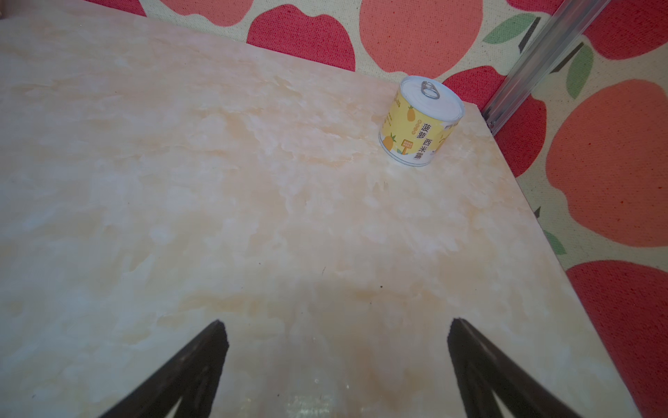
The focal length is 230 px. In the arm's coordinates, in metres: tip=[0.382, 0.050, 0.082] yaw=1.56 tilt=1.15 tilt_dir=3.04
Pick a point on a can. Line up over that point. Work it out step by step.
Can: pixel (421, 123)
Going straight down, the gripper lands at: (310, 357)
Gap right in the image ~ 0.094 m
Gap up in the image ~ 0.188 m
Image right, in the arm's axes = (cos(yaw), sin(yaw)) = (cos(1.56), sin(1.56)) = (0.011, 1.000)
Image up, in the arm's axes = (-sin(yaw), cos(yaw)) = (-1.000, 0.011)
Move = gap right * image right + gap up * image up = 0.094 * (0.011, 1.000) + 0.188 * (-1.000, 0.011) = (-0.187, 0.096) m
Target = tip + move = (0.382, 0.050) + (-0.187, 0.096) = (0.195, 0.146) m
Length of the move = sqrt((-0.187)**2 + 0.096**2) = 0.210 m
Lined up before the move (within 0.02 m)? 0.210 >= 0.02, so no
